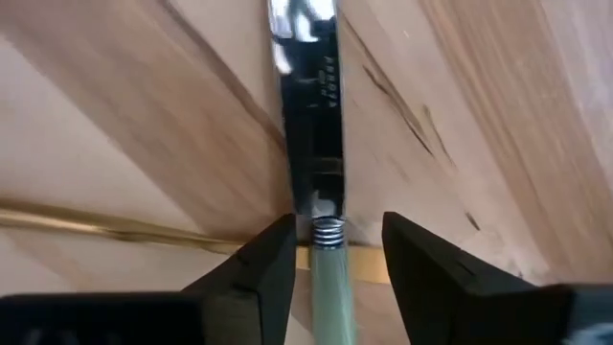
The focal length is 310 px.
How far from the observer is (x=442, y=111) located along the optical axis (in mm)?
106

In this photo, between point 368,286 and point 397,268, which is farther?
point 368,286

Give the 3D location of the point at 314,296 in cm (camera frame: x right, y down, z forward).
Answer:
(0.1, 4.7, 11.9)

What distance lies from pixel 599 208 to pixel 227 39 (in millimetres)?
156

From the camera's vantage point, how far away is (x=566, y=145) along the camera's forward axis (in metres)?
0.114

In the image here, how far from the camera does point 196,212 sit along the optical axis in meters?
0.113

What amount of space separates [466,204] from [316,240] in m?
0.061

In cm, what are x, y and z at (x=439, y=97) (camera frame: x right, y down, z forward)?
(4.3, -2.6, 10.4)

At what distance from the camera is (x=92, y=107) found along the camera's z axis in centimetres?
9.7

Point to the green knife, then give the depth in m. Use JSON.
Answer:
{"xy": [326, 279], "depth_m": 0.114}

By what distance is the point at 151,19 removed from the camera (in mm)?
89

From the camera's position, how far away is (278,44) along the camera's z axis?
8.7cm

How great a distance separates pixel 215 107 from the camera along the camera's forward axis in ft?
0.327

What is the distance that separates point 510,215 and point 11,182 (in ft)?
0.598

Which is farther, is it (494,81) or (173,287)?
(173,287)

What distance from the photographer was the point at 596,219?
0.419 ft

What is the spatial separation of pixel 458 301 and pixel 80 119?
0.117 meters
